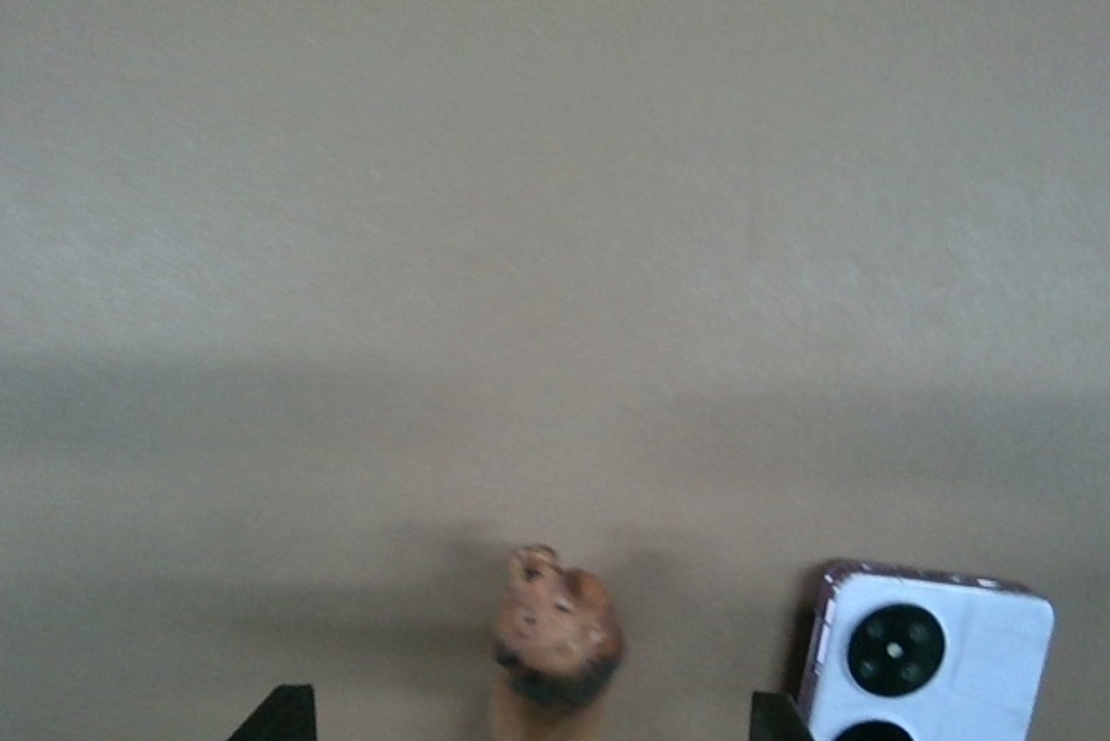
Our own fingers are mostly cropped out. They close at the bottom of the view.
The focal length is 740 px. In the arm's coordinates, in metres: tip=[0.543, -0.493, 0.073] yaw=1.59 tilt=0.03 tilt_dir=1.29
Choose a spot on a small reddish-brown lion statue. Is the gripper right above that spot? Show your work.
Small reddish-brown lion statue: at (547, 707)
Where the gripper would land: (536, 709)
Offset right in the picture ≈ 0.002 m
Offset up in the picture ≈ -0.002 m
Picture right, in the arm's axes = (cos(yaw), sin(yaw)) = (cos(1.59), sin(1.59)) = (-0.019, 1.000)
Picture up, in the arm's axes = (-sin(yaw), cos(yaw)) = (-1.000, -0.019)
Move = offset right × picture right + offset up × picture up = 0.002 × (-0.019, 1.000) + (-0.002) × (-1.000, -0.019) = (0.002, 0.002) m
New position = tip + move = (0.543, -0.493) + (0.002, 0.002) = (0.545, -0.491) m
Distance to move = √(0.002² + 0.002²) = 0.003 m
Lined up (within 0.02 m)? 0.003 < 0.02, so yes
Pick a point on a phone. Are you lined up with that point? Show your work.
Phone: at (928, 700)
Where the gripper would land: (536, 709)
Offset right in the picture ≈ 0.123 m
Offset up in the picture ≈ -0.024 m
Picture right, in the arm's axes = (cos(yaw), sin(yaw)) = (cos(1.59), sin(1.59)) = (-0.019, 1.000)
Picture up, in the arm's axes = (-sin(yaw), cos(yaw)) = (-1.000, -0.019)
Move = offset right × picture right + offset up × picture up = 0.123 × (-0.019, 1.000) + (-0.024) × (-1.000, -0.019) = (0.022, 0.123) m
New position = tip + move = (0.543, -0.493) + (0.022, 0.123) = (0.565, -0.370) m
Distance to move = √(0.022² + 0.123²) = 0.125 m
Lined up (within 0.02 m)? 0.125 ≥ 0.02, so no
